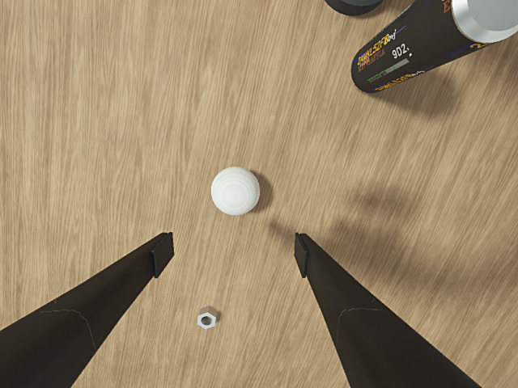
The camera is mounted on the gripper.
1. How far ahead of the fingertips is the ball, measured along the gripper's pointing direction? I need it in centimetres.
8.3 cm
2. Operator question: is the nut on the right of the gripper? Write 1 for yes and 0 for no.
0
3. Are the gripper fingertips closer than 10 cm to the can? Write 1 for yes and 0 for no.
0
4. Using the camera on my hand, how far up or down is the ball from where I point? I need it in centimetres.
1.7 cm up
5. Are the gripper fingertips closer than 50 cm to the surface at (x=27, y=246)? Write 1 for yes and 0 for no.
1
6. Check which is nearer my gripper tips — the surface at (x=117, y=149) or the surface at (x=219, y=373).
The surface at (x=117, y=149)
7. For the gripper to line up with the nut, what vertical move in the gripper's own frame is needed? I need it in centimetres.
19.3 cm down
